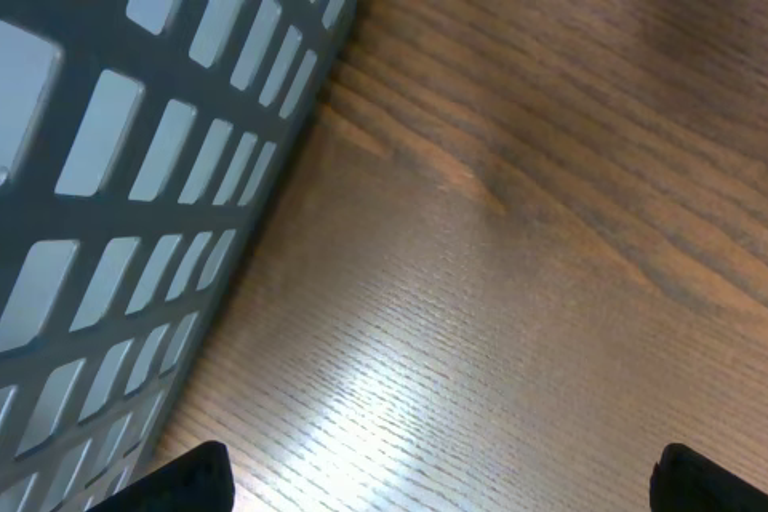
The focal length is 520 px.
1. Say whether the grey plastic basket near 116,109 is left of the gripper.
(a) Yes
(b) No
a
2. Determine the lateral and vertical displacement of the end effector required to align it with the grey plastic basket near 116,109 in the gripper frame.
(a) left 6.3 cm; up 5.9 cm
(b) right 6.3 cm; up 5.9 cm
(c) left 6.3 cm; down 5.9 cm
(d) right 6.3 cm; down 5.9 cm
a
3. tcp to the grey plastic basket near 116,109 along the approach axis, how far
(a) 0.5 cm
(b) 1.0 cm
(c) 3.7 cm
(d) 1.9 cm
c
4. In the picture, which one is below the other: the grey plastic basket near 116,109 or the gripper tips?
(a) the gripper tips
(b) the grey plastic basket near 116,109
a
